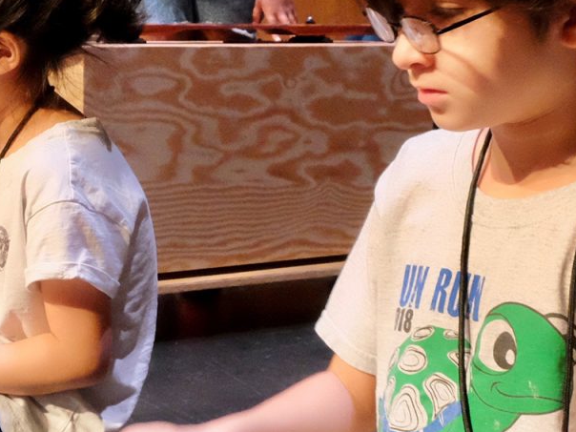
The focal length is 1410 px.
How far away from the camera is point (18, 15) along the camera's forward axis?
2.19 m

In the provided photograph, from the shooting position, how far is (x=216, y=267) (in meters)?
3.99

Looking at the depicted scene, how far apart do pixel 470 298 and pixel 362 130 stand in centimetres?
279

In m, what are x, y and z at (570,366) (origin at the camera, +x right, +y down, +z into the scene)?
(0.26, 0.14, 1.35)

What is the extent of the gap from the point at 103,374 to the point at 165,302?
184cm

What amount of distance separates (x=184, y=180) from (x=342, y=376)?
2.30m

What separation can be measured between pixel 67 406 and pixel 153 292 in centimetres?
23

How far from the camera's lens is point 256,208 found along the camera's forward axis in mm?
4028

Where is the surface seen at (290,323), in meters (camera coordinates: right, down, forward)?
(0.00, 0.31, 4.10)

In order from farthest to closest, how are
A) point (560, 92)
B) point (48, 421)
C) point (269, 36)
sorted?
point (269, 36) → point (48, 421) → point (560, 92)

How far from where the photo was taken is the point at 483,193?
4.77 ft

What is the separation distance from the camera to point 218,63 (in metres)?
3.80

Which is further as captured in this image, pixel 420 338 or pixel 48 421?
pixel 48 421

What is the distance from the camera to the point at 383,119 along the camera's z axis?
4.25 metres

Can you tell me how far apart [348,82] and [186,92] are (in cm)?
57

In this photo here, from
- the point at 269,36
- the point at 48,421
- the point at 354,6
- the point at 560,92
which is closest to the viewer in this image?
the point at 560,92

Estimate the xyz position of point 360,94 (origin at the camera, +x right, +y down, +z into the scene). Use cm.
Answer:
(20, -35, 415)

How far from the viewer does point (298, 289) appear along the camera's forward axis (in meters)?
4.48

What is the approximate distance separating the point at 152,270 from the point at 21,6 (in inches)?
18.7

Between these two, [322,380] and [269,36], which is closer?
[322,380]

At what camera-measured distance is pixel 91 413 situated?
7.45 ft

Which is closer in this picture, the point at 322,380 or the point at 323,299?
the point at 322,380

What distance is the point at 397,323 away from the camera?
4.95ft
